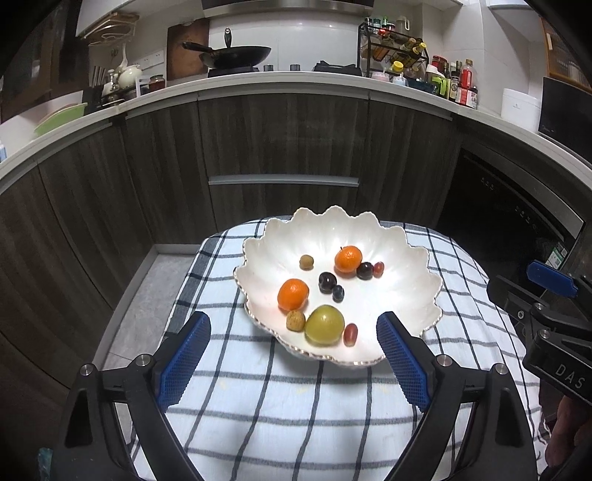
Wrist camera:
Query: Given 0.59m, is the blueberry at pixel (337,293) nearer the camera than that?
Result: yes
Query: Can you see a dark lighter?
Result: no
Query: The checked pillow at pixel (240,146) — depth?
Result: not in frame
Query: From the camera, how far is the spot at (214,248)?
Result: 0.402m
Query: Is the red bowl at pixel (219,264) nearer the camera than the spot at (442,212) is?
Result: can't see any red bowl
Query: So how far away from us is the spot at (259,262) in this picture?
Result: 0.330m
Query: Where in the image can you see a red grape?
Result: (350,334)
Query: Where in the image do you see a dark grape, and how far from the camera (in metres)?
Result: (365,270), 0.343m
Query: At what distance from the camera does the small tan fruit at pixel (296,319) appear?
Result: 0.265m
